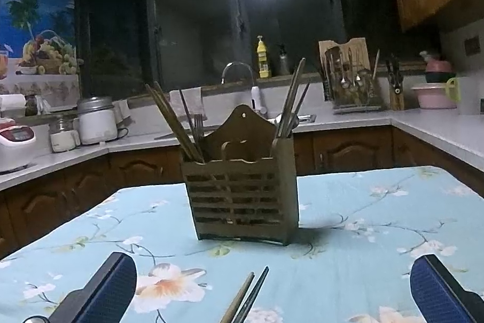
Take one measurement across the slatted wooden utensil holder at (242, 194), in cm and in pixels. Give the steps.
Physical size ≈ 19.0 cm
Opposite edges: (235, 109), (243, 238)
Apparent size = sqrt((243 - 235)^2 + (238 - 109)^2) = 129 px
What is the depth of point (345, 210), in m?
0.513
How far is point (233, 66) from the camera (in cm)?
186.9
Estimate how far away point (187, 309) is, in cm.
29.6
